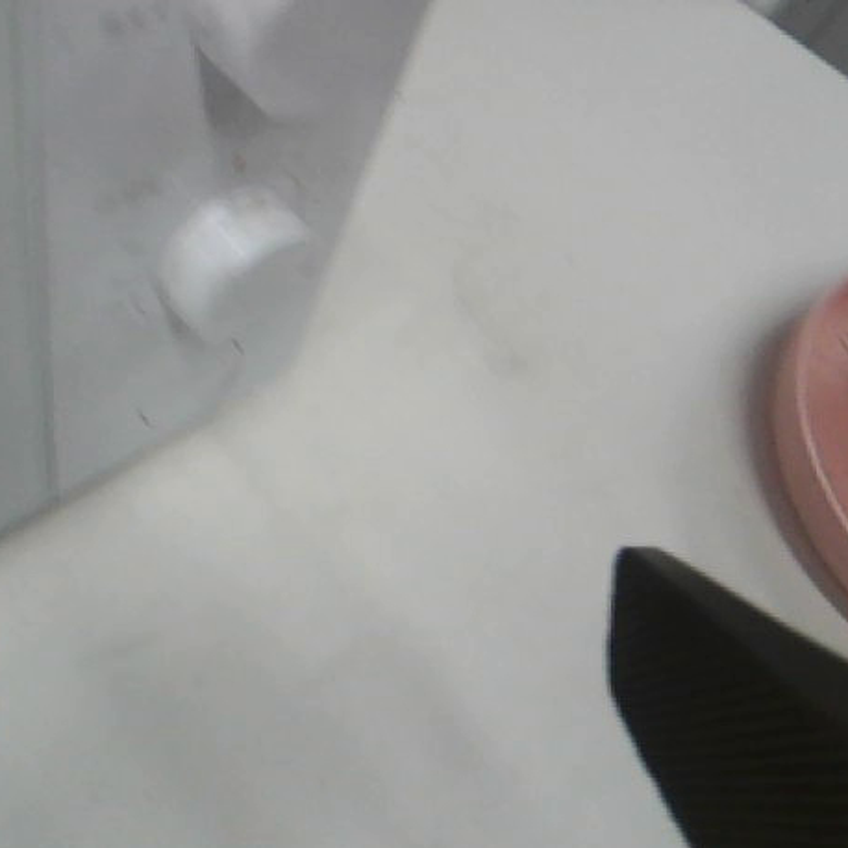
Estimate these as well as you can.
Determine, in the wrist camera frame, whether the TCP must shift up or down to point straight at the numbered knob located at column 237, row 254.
up

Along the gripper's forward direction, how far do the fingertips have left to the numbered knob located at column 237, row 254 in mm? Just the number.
104

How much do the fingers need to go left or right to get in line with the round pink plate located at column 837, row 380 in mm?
right 227

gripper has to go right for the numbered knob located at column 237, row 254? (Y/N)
N

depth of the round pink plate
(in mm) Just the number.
384

